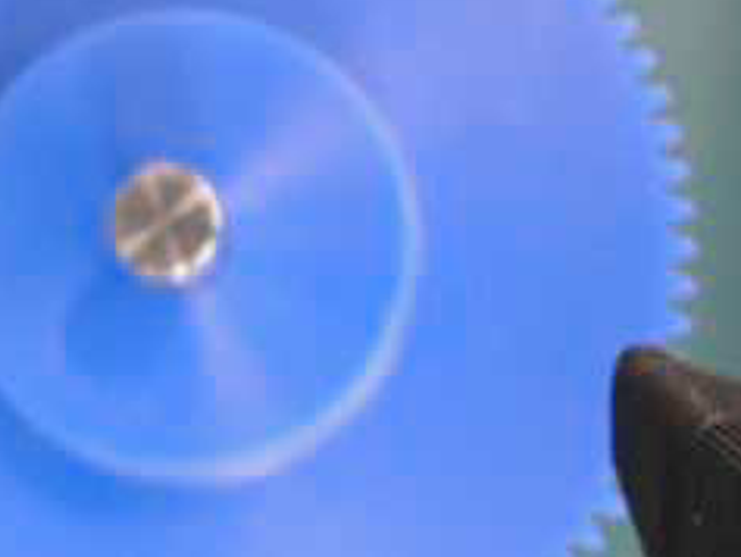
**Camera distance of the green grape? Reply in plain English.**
The camera can't see the green grape from here.

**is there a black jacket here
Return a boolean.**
False

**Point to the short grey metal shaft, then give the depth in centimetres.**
[170, 226], 20.2 cm

